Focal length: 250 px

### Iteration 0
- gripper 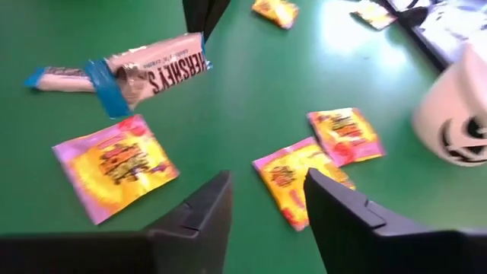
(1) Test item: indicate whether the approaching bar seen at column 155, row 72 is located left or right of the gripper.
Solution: Left.
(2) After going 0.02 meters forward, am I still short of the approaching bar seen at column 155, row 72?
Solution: Yep.

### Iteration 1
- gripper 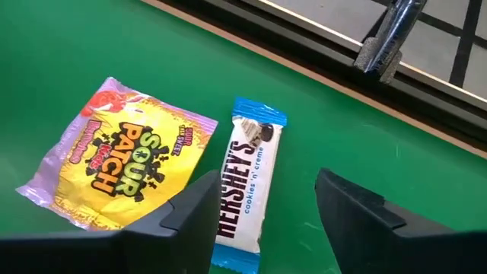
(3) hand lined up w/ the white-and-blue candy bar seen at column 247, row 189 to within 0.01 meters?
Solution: Nope.
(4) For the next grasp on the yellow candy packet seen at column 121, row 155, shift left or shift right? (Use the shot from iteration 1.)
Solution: It's left for the yellow candy packet seen at column 121, row 155.
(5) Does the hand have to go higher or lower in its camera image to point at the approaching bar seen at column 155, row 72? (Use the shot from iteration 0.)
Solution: Head up to aim at the approaching bar seen at column 155, row 72.
